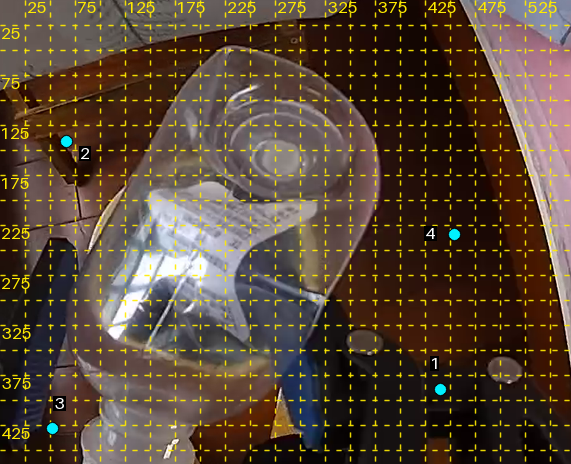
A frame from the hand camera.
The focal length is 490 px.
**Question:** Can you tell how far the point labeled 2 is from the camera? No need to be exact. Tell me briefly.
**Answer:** Close to 76cm.

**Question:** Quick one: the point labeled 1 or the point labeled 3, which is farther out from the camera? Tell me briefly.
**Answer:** The point labeled 3, by depth.

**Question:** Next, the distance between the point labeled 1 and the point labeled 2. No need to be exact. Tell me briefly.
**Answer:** ~80cm

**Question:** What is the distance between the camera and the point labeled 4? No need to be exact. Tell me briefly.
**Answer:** Maybe 75cm.

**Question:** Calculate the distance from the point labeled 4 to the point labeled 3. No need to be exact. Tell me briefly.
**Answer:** Somewhere around 73cm.

